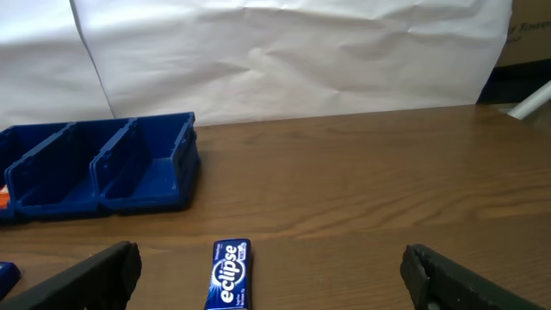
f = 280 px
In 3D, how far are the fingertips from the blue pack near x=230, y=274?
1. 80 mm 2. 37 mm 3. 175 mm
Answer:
3.
